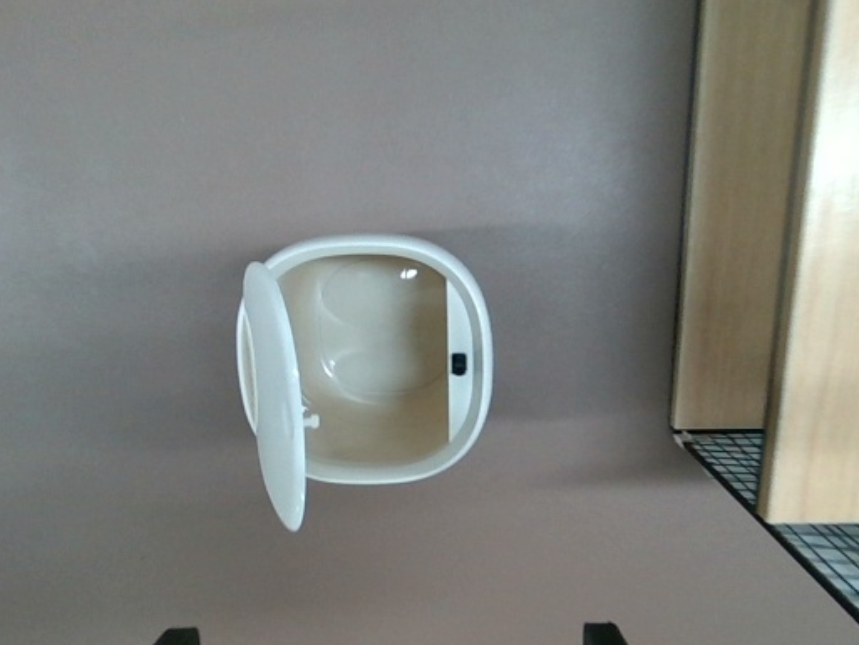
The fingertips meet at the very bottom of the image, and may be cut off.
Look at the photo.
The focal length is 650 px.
fingertips to the trash can located at x=384, y=387, forward component along the approach axis only? Roughly is fine. Tell me briefly.
32 cm from the fingertips.

How much lateral travel brings the tool tip in line with the trash can located at x=384, y=387? Roughly is fine. Tell me briefly.
3 cm left.

Wrist camera view: which way, up or down, to aim the gripper at the trash can located at x=384, y=387? Tell me briefly.
Up, in the camera frame.

